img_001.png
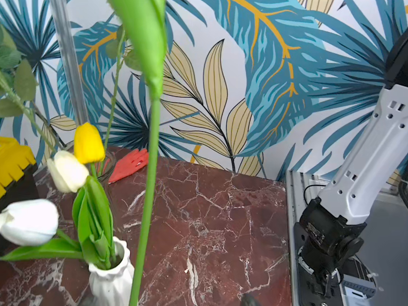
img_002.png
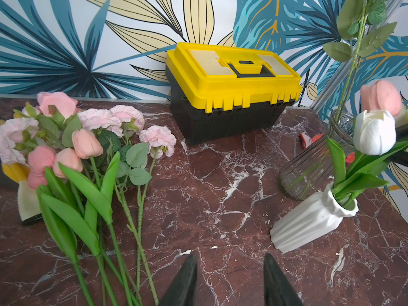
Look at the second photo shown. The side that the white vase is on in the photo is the right.
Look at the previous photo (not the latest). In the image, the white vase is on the left.
